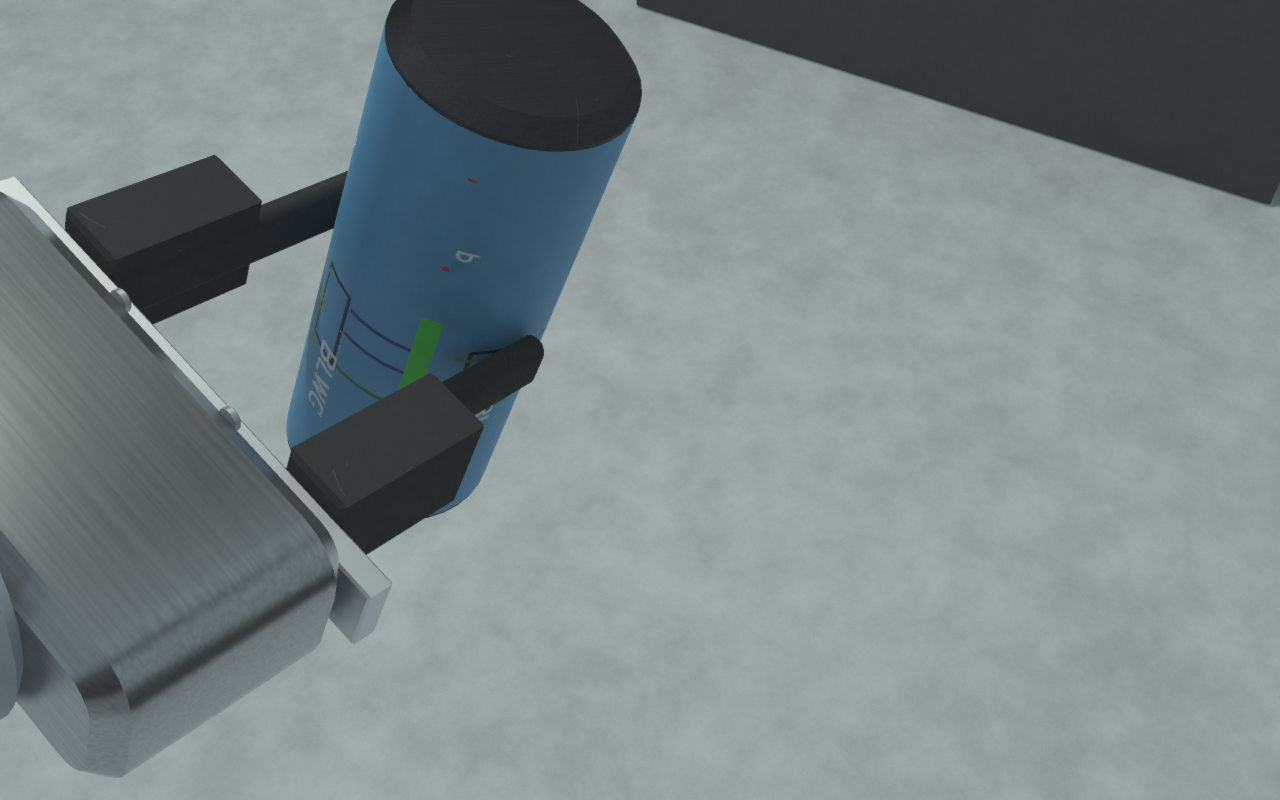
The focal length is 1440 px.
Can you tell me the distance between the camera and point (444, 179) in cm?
28.0

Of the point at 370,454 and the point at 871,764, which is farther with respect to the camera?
the point at 871,764

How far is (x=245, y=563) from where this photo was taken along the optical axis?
246mm

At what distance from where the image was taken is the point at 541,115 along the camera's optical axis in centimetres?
27.3

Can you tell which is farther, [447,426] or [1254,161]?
[1254,161]

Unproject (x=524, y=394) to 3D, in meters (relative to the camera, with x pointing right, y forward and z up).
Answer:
(-0.106, 1.328, 0.005)

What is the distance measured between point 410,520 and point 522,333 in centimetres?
5.0

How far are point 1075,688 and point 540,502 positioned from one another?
464mm

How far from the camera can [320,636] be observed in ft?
0.88

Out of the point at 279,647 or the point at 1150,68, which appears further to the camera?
the point at 1150,68

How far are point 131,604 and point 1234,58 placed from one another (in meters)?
1.41

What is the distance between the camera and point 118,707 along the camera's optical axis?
23.0 centimetres

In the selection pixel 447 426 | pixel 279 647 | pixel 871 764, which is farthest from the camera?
pixel 871 764

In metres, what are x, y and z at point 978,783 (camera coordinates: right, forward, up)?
(0.253, 1.078, -0.287)

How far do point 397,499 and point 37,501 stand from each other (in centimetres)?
6.8

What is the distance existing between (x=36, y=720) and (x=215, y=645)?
3.8 cm

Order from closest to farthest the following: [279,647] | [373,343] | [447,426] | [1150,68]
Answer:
[279,647] → [447,426] → [373,343] → [1150,68]

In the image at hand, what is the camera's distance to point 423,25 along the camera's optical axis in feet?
0.91

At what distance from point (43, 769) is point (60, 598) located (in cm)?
95.0

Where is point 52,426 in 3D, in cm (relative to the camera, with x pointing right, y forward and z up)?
(-10.2, 25.0, -0.5)

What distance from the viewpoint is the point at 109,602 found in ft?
0.77

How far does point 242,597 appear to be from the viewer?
244mm

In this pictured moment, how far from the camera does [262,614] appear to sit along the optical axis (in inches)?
9.69
